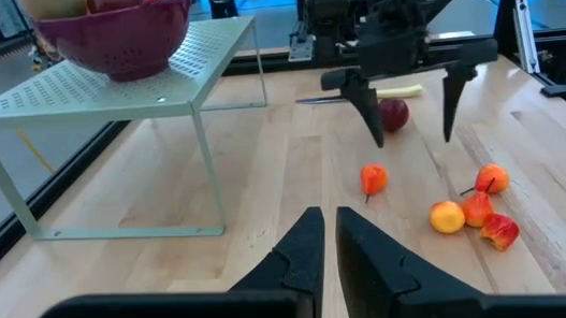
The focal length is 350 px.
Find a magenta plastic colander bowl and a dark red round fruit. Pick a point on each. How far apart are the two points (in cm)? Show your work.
Magenta plastic colander bowl: pixel (120, 42), depth: about 30.0 cm
Dark red round fruit: pixel (394, 112), depth: about 48.3 cm
Offset across the image: about 29.3 cm
Depth offset = 48.3 - 30.0 = 18.3 cm
Distance = sqrt(offset across the image^2 + depth offset^2) = sqrt(29.3^2 + 18.3^2) = 34.5 cm
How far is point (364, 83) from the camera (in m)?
0.393
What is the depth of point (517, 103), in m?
0.534
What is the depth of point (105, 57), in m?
0.308
